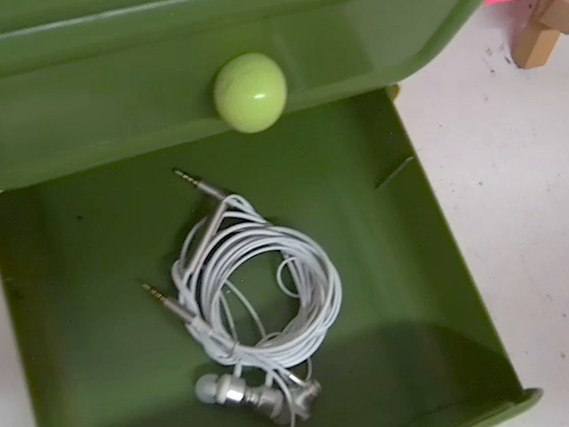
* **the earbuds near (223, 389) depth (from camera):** 9.6 in
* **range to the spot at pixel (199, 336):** 10.0 in
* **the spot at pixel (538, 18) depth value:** 14.8 in
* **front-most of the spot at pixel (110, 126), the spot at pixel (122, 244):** the spot at pixel (110, 126)
